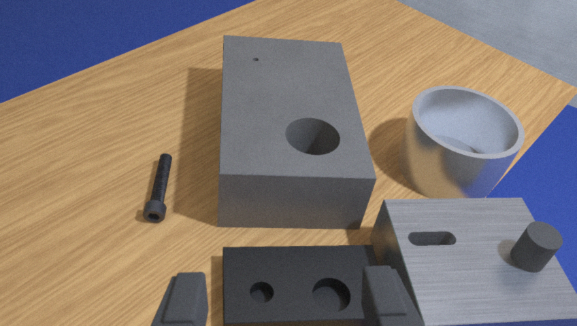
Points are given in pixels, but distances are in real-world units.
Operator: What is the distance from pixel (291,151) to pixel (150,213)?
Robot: 4.3 inches
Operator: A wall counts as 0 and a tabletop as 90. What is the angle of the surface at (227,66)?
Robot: 90 deg
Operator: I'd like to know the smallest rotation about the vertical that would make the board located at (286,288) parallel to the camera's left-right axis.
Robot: 6 deg
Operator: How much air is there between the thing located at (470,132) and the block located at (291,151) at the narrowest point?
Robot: 1.7 inches
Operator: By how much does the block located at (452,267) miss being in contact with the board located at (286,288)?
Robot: 0.2 inches
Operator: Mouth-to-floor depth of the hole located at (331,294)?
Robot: 0.4 inches
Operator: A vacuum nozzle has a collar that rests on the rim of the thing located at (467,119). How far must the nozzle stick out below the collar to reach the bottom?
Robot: 2.0 inches
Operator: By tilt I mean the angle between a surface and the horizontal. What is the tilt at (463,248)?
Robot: 0 deg
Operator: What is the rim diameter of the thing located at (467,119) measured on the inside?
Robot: 3.1 inches
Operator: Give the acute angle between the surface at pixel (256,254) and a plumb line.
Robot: 90 deg
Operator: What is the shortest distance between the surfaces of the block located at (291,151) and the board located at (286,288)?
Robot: 1.0 inches
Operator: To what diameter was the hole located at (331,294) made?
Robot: 1.0 inches
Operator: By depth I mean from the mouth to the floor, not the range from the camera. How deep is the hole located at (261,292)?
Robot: 0.4 inches
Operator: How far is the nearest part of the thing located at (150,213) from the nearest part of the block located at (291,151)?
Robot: 1.4 inches
